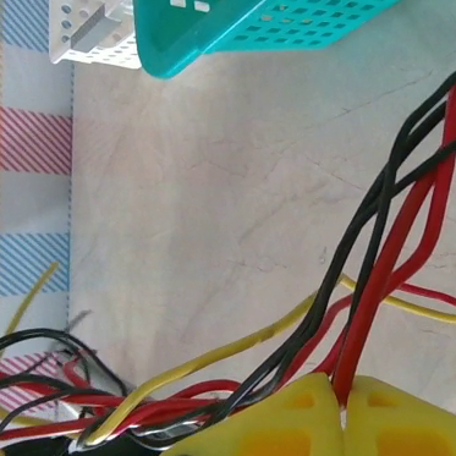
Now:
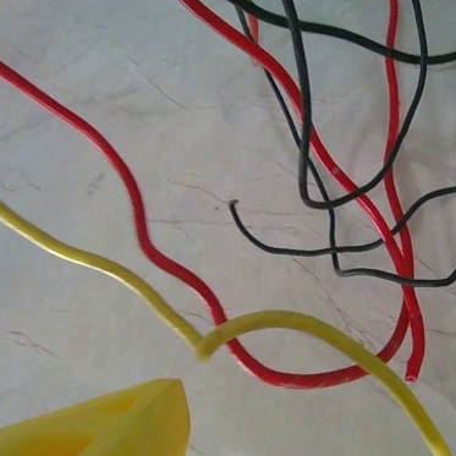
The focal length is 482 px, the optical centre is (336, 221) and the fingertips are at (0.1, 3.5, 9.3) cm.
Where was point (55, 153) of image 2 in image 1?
[286, 240]
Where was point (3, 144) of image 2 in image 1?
[246, 241]
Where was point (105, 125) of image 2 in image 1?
[313, 213]
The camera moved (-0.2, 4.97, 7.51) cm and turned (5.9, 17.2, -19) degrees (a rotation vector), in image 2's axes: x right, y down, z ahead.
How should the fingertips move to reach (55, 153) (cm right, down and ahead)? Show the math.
In image 1: (286, 240)
Lens distortion: small
Without the rotation = (286, 240) rotated by (-5.9, -17.2, 19) degrees = (119, 249)
Shift in y = 249 - 153 = 96 px
Pixels from centre = 249 - 221 = 28 px
Depth = (focal length · move down - pixels from centre · move ahead) / shift = (482 · 4.97 - 28 · 7.51) / 96 = (2395.54 - 210.28) / 96 = 2185.26 / 96 = 22.8 cm
Right of the camera = (x - centre x) · depth / focal length = (55 - 336) · 22.8 / 482 = -13.3 cm
Down from the camera = (y - centre y) · depth / focal length = (153 - 221) · 22.8 / 482 = -3.2 cm
From the fingertips = (right, down, depth) - fingertips = (-13.3, -3.2, 22.8) - (0.1, 3.5, 9.3) = (-13.4, -6.7, 13.5) cm
Between the fingers? no
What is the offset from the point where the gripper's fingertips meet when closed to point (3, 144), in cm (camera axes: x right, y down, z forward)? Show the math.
In image 1: (246, 241)
Lens distortion: small
Without the rotation = (246, 241) rotated by (-5.9, -17.2, 19) degrees = (73, 236)
Shift in y = 236 - 144 = 92 px
Pixels from centre = 236 - 221 = 15 px
Depth = (focal length · move down - pixels from centre · move ahead) / shift = (482 · 4.97 - 15 · 7.51) / 92 = (2395.54 - 112.65) / 92 = 2282.89 / 92 = 24.8 cm
Right of the camera ≈ -17.4 cm
Down from the camera ≈ -4.0 cm
From the fingertips = (right, down, depth) - fingertips = (-17.4, -4.0, 24.8) - (0.1, 3.5, 9.3) = (-17.5, -7.5, 15.5) cm
Between the fingers? no
